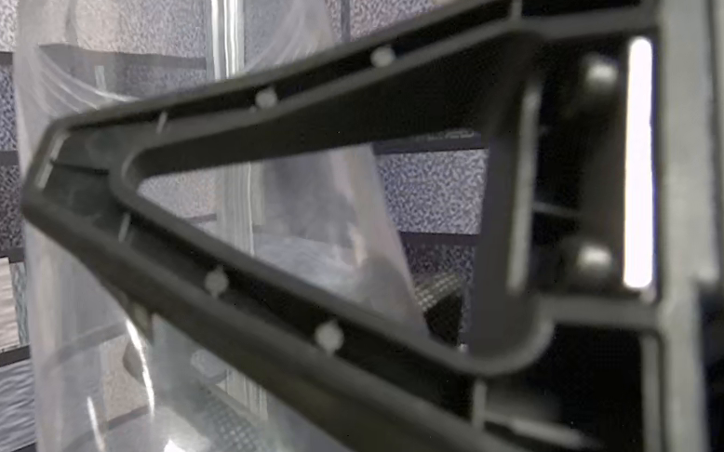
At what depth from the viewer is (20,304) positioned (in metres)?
0.545

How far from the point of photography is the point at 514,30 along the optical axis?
7.7 centimetres

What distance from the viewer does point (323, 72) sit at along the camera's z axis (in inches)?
3.18

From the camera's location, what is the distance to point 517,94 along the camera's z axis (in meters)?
0.081

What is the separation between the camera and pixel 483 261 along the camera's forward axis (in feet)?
0.242

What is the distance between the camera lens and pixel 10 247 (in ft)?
1.768

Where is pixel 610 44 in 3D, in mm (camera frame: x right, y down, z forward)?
(24, -17, 76)

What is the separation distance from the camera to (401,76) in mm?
79

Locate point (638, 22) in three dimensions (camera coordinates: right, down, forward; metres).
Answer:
(0.026, -0.019, 0.074)

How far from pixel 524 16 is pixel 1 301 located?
579mm

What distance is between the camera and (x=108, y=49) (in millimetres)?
102

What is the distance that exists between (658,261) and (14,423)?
622 mm

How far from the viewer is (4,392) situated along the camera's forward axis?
0.531 metres

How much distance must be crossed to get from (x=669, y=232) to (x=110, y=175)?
0.059 metres

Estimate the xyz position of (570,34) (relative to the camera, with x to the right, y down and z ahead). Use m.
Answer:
(0.021, -0.018, 0.076)
